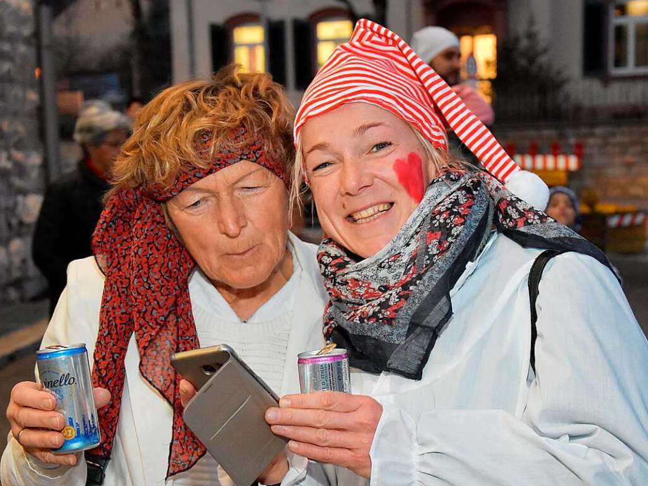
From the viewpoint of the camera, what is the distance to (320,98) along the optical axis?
184 cm

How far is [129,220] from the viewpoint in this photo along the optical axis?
2250mm

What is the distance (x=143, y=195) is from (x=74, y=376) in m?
0.74

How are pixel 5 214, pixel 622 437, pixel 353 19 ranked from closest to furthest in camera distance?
pixel 622 437 → pixel 5 214 → pixel 353 19

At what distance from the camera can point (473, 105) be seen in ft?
15.8

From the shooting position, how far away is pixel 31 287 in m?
8.23

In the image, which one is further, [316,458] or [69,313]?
[69,313]

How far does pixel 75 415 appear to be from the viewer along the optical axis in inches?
62.2

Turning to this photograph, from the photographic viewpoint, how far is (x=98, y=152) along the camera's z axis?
15.7 feet

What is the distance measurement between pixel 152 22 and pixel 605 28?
24.1ft

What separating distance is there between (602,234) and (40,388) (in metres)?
9.13

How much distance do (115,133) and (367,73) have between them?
3445 mm

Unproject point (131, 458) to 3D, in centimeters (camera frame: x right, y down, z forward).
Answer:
(-53, 59, 209)

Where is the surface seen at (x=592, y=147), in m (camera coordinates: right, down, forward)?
(4.13, -1.46, 11.74)

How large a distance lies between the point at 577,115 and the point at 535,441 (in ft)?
37.7

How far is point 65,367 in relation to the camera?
1.56m

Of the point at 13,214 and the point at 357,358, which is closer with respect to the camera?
the point at 357,358

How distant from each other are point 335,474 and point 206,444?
447 millimetres

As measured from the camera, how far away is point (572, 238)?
1553 mm

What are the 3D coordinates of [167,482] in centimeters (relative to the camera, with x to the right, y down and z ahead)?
(-42, 65, 207)

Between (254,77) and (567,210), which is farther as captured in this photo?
(567,210)

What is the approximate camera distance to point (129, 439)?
211 centimetres

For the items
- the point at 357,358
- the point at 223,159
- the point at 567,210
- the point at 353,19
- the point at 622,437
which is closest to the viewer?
the point at 622,437
